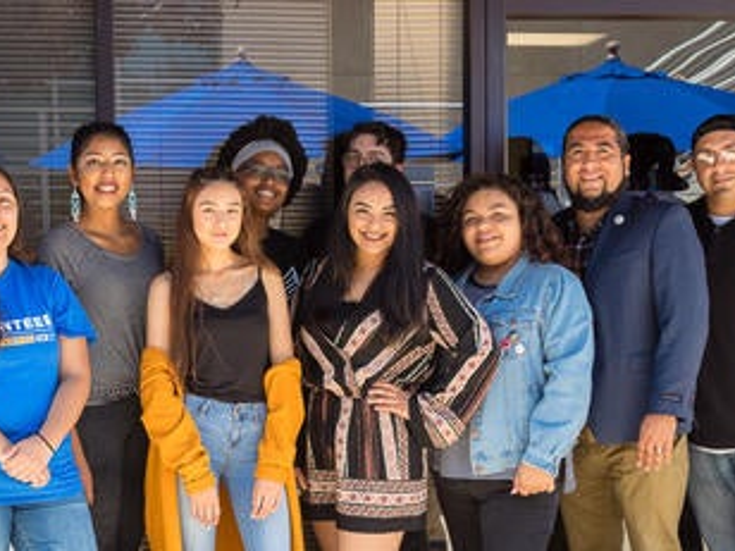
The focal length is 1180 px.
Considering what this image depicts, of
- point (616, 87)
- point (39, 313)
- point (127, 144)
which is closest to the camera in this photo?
point (39, 313)

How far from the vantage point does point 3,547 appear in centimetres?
276

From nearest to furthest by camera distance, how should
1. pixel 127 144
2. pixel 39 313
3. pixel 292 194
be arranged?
pixel 39 313 → pixel 127 144 → pixel 292 194

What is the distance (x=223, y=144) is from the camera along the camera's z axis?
14.1 feet

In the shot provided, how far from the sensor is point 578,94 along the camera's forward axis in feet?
22.3

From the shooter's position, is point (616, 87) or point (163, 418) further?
point (616, 87)

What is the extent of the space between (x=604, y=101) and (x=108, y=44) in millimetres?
3477

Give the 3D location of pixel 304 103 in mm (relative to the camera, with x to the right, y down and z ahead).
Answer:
(-236, -640, 4386)

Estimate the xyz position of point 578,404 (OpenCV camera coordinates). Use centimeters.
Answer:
(57, 35, 325)

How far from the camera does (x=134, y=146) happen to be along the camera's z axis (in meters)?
4.26

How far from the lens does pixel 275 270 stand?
3275 millimetres

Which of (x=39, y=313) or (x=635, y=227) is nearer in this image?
(x=39, y=313)

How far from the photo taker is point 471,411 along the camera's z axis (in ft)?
10.5

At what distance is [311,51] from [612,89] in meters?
2.90

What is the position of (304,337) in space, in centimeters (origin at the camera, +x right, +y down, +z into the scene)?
(-18, 17, 327)

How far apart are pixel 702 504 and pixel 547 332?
0.93m

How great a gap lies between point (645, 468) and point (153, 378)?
4.85 feet

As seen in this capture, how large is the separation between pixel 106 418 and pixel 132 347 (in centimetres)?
22

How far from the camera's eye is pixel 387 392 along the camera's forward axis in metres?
3.17

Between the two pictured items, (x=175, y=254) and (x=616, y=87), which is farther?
(x=616, y=87)

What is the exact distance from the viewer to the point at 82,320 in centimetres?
294

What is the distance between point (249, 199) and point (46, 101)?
1.02 metres

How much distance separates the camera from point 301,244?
3925 mm
